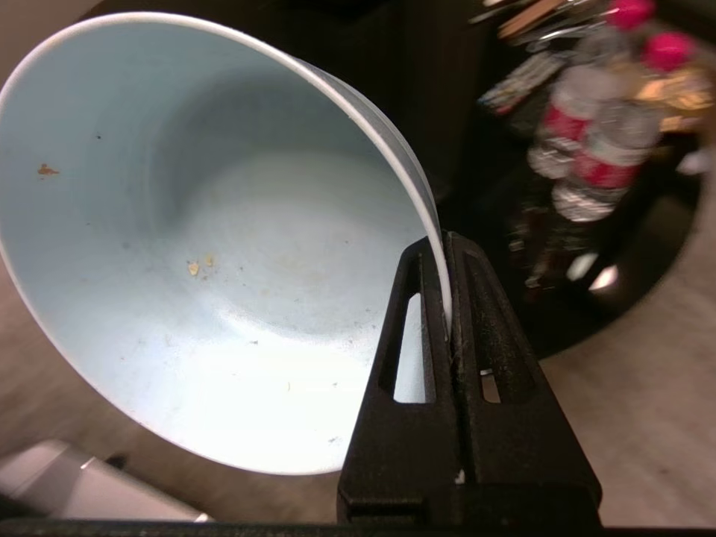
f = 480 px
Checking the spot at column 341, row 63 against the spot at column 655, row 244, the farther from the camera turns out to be the spot at column 341, row 63.
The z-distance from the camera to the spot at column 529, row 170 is 609 millimetres.
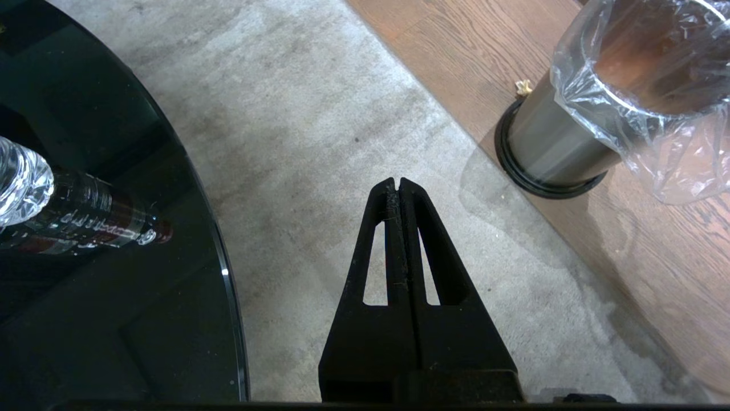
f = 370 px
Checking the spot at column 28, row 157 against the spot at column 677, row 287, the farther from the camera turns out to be the spot at column 677, row 287.
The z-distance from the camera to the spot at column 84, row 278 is 289 millimetres.
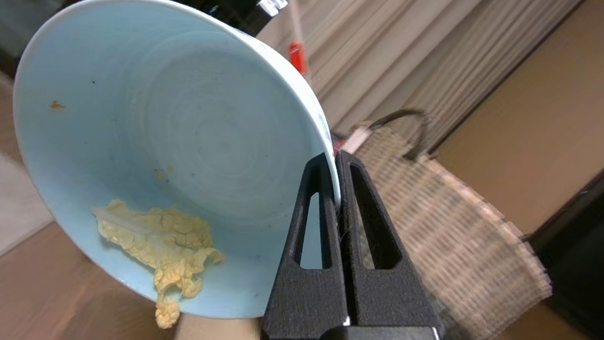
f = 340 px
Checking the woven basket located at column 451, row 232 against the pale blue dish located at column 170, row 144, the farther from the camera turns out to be the woven basket.
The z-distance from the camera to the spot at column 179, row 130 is 181 millimetres.
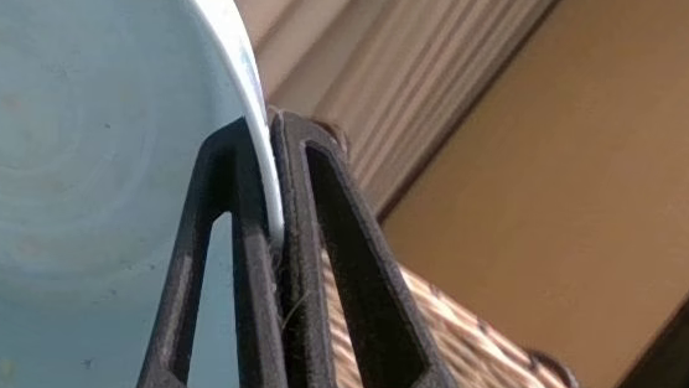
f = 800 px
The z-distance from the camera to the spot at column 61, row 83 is 173 millimetres.
